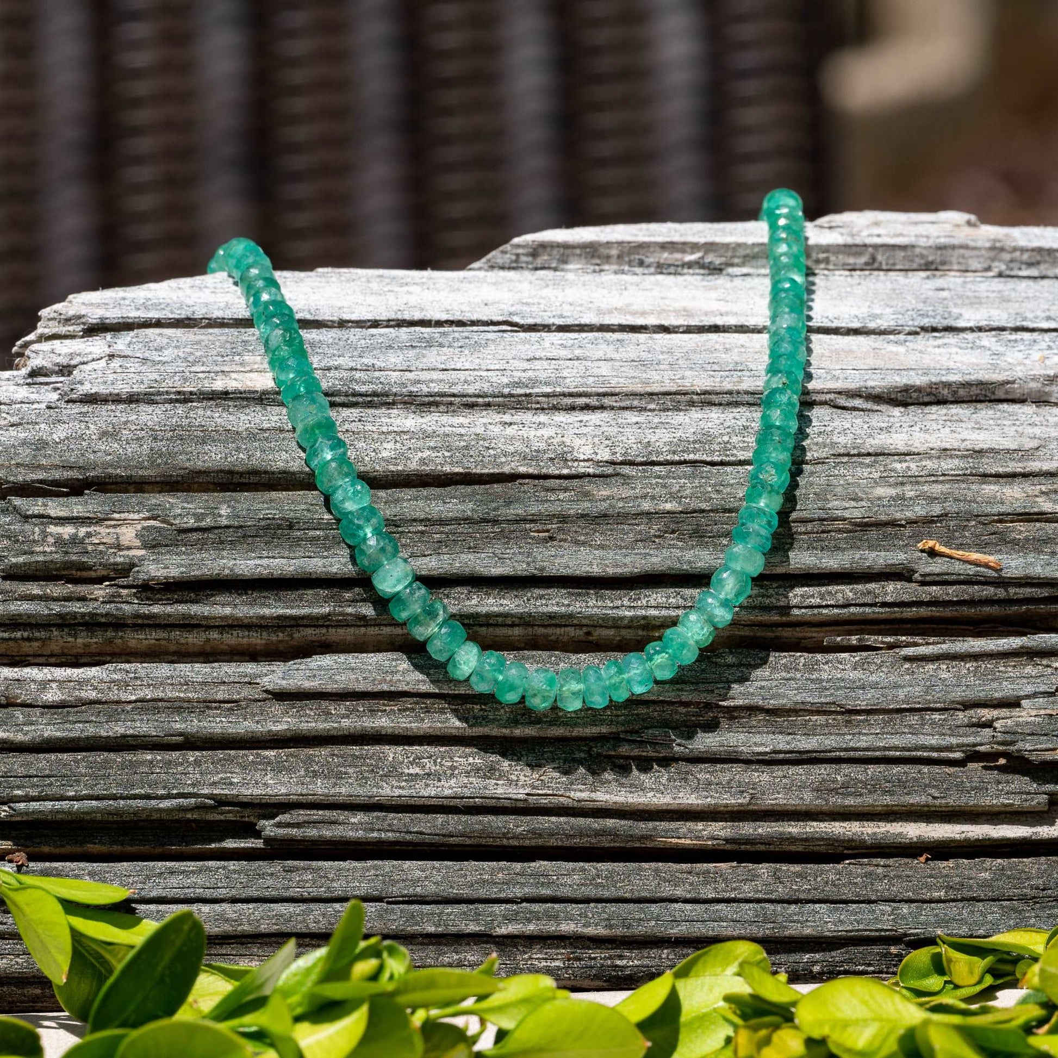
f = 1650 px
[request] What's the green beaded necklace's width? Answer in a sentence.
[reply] The green beaded necklace measures 8.9 cm across.
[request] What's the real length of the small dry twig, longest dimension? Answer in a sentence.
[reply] In real life, the small dry twig is about 1.4 cm long.
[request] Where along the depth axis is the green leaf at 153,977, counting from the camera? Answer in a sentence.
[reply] Seen from the camera, the green leaf at 153,977 lies at a depth of 21.5 cm.
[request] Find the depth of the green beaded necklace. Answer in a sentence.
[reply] From the viewpoint of this photo, the green beaded necklace is 25.7 cm away.
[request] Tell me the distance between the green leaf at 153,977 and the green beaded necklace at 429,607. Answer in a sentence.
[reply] The green beaded necklace at 429,607 lies at a distance from the green leaf at 153,977 of about 7.1 cm.
